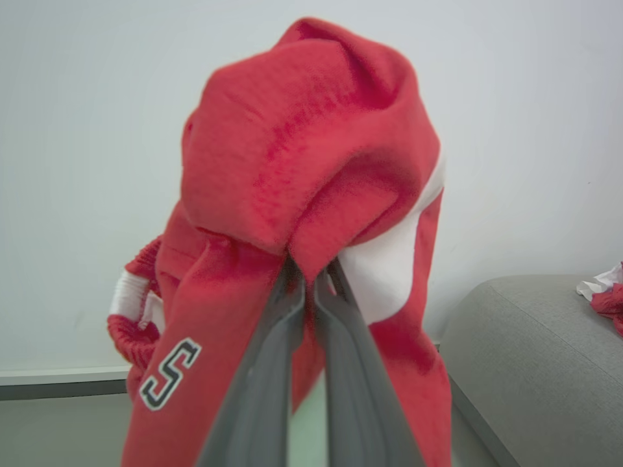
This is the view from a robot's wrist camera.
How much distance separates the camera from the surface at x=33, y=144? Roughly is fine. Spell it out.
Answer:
Four hundred forty-four millimetres.
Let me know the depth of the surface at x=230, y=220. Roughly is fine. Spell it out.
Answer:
Eighty-seven millimetres.
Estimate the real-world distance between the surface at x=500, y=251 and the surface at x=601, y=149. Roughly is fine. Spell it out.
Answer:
Three hundred fifty-six millimetres.
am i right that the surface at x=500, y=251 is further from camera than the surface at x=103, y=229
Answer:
Yes.
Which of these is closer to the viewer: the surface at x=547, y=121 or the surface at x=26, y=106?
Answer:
The surface at x=26, y=106.
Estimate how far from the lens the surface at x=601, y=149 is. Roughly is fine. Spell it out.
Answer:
Seven hundred seventy-four millimetres.
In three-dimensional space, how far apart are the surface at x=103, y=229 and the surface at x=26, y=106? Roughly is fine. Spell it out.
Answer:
Two hundred two millimetres.
